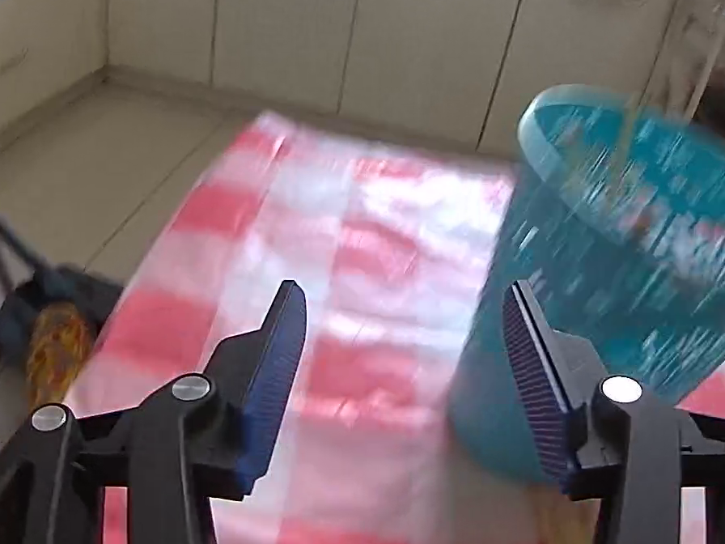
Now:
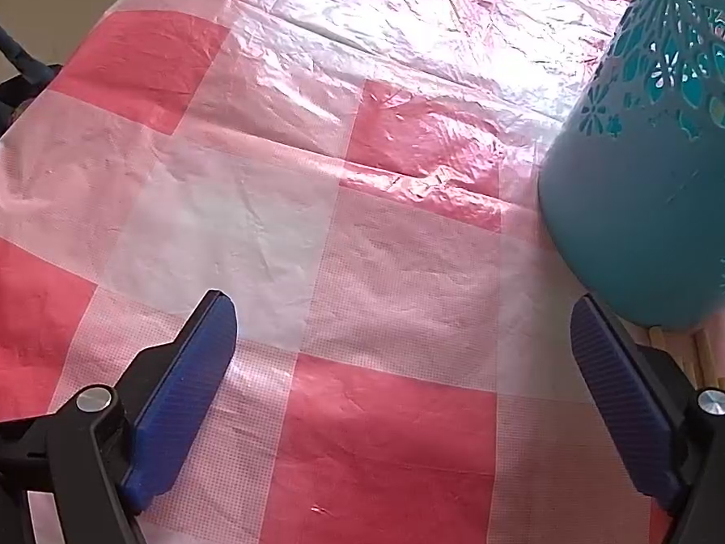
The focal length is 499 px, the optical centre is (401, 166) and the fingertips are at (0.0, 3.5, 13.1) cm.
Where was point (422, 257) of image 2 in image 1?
[361, 454]
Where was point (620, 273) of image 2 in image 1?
[506, 445]
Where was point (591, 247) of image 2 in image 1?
[482, 431]
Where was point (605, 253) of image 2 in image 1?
[494, 434]
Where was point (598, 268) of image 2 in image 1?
[489, 444]
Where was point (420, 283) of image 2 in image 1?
[359, 472]
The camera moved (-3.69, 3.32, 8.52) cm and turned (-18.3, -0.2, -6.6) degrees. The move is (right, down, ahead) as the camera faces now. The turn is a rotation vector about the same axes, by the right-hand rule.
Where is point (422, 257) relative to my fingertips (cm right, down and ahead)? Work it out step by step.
In image 1: (361, 454)
Lens distortion: too large to triangulate
Estimated depth ≈ 15.2 cm
Right of the camera = (x − centre x) × depth / focal length = (422 − 401) × 15.2 / 499 = 0.6 cm
Down from the camera = (y − centre y) × depth / focal length = (257 − 166) × 15.2 / 499 = 2.8 cm
Offset = (right, down, depth) − fingertips = (0.6, 2.8, 15.2) − (0.0, 3.5, 13.1) = (0.6, -0.7, 2.1) cm
Between the fingers? no
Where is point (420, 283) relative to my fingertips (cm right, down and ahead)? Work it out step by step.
In image 1: (359, 472)
Lens distortion: too large to triangulate
Estimated depth ≈ 14.6 cm
Right of the camera = (x − centre x) × depth / focal length = (420 − 401) × 14.6 / 499 = 0.6 cm
Down from the camera = (y − centre y) × depth / focal length = (283 − 166) × 14.6 / 499 = 3.4 cm
Offset = (right, down, depth) − fingertips = (0.6, 3.4, 14.6) − (0.0, 3.5, 13.1) = (0.6, -0.1, 1.5) cm
Between the fingers? maybe
